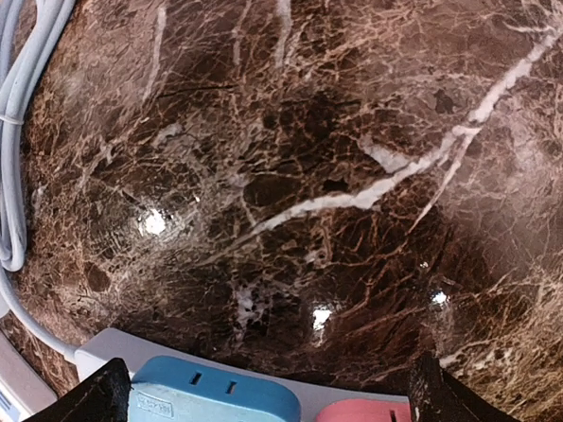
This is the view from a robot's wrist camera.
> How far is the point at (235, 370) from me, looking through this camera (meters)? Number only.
0.135
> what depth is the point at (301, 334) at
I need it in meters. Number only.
0.130
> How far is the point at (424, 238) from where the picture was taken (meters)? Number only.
0.114
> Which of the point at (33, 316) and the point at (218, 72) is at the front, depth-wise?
point at (218, 72)
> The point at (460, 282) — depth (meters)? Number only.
0.115
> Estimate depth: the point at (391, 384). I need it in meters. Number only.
0.129
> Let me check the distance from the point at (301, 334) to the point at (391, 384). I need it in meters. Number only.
0.051
